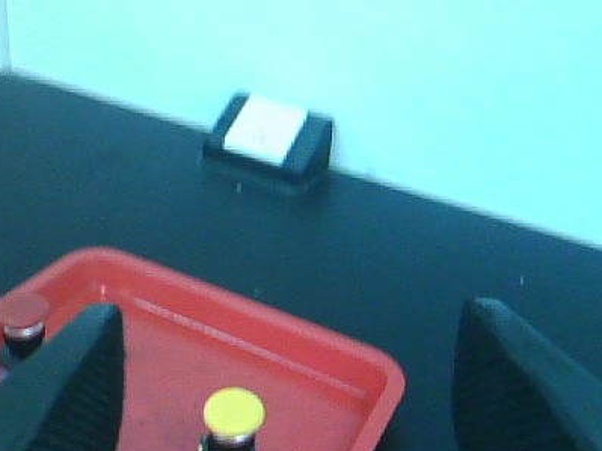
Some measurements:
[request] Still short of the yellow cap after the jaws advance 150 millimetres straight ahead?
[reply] yes
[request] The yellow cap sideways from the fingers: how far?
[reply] For the yellow cap: 33 millimetres to the left.
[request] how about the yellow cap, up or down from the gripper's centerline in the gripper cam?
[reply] Shift down.
